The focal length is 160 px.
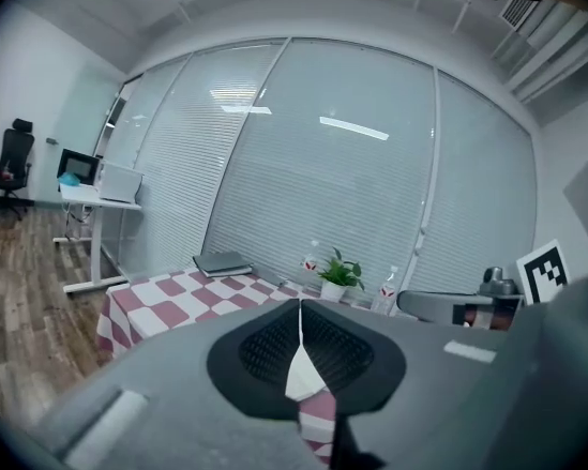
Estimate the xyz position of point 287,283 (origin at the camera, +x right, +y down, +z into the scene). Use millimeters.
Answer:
(-31, 226, 745)

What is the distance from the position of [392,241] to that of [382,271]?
0.154m

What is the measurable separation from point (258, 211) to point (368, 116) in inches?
31.41

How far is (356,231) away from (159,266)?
1348 mm

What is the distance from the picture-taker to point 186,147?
916 mm

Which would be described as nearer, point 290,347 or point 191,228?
point 290,347

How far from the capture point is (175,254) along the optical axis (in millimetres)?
958

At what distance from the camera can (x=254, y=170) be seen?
0.823 meters

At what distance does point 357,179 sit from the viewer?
0.726 metres

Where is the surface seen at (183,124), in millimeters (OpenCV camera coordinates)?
(-841, -809, 925)

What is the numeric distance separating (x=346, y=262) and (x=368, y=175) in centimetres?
44.1

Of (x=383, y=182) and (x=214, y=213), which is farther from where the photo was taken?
(x=214, y=213)

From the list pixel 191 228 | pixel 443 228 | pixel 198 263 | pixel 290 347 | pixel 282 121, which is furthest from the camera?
pixel 191 228

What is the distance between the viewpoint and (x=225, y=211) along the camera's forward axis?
2.837 ft

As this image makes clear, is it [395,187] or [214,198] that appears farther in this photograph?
[214,198]

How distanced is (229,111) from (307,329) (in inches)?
47.76

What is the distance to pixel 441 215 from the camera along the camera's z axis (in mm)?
646

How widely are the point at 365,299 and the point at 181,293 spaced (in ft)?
2.513

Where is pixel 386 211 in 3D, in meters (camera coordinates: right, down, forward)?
(0.446, -0.110, 0.709)

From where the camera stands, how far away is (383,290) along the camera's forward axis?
59.4 centimetres

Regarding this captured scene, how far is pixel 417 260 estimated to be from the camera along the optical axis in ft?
2.241

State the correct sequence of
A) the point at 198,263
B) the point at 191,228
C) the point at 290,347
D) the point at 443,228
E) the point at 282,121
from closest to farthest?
the point at 290,347 < the point at 198,263 < the point at 443,228 < the point at 282,121 < the point at 191,228

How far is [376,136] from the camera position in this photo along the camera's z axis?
693 millimetres
